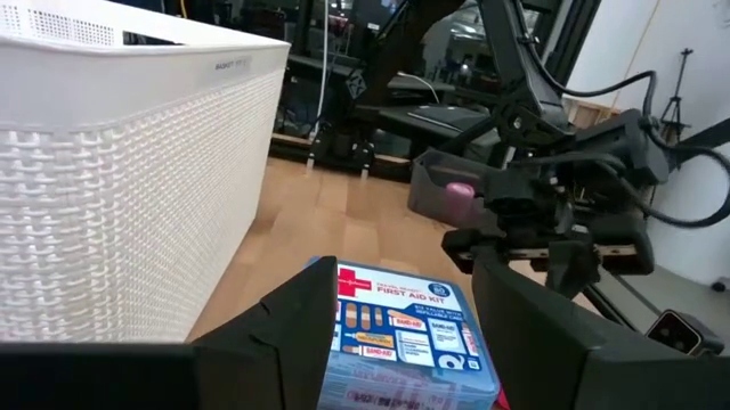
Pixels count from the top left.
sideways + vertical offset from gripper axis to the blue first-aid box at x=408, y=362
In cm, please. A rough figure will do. 2 cm right / 14 cm down
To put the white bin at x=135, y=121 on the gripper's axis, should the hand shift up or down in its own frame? up
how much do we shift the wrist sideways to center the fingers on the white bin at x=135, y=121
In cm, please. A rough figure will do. 10 cm left
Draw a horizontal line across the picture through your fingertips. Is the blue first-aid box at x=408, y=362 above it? no
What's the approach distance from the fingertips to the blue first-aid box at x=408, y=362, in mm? approx. 118 mm
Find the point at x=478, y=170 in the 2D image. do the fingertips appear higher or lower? lower
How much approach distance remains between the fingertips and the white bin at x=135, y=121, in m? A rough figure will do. approx. 0.05 m
